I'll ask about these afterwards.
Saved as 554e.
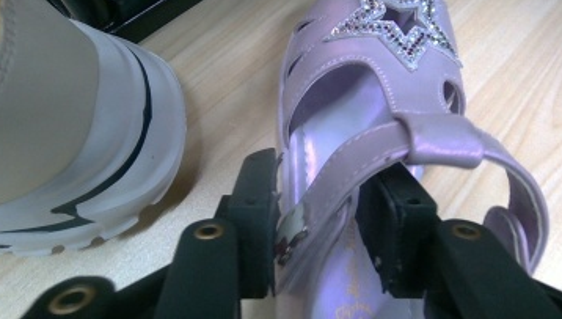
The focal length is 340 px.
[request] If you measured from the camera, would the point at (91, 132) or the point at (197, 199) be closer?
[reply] point at (91, 132)
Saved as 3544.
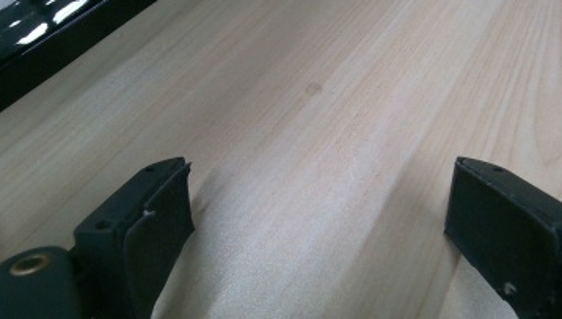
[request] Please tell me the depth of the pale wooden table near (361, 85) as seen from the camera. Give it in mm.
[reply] 128
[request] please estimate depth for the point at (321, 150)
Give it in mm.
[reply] 115
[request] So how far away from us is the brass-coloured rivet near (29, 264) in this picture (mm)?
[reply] 59
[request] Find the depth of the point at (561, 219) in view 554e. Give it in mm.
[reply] 148
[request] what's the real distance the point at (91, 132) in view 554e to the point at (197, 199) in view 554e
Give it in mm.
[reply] 52
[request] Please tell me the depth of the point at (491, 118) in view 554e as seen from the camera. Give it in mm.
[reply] 162
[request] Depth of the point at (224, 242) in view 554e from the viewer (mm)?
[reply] 68
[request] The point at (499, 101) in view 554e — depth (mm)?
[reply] 165
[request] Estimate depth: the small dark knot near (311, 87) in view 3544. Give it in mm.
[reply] 128
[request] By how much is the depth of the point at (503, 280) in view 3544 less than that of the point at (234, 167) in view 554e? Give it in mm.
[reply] 75
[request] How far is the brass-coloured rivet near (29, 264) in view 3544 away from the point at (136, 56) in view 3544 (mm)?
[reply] 99
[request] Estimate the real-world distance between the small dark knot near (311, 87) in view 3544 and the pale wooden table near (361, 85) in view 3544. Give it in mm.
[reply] 19
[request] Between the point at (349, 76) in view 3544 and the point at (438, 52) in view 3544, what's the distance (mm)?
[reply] 40
